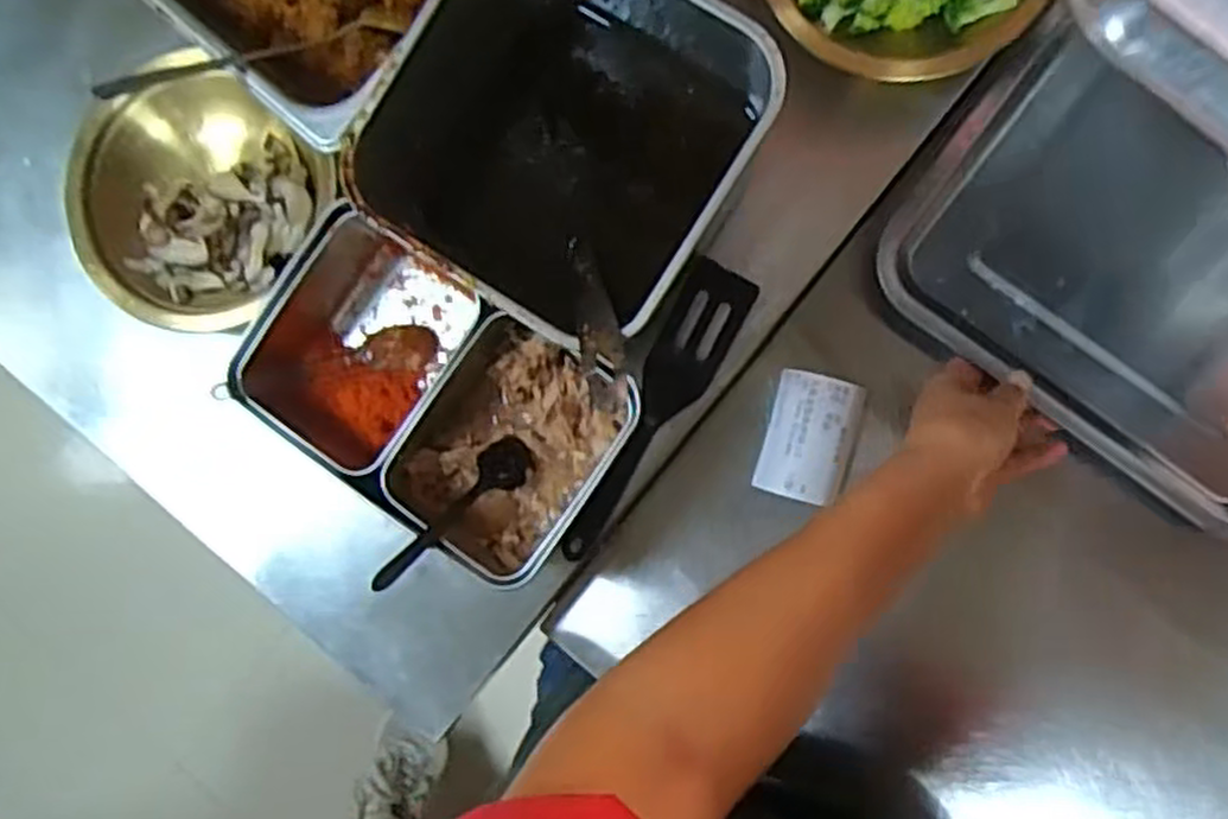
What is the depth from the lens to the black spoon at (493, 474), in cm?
51.5
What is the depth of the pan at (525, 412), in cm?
52.7
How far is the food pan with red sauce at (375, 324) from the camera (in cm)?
54.3
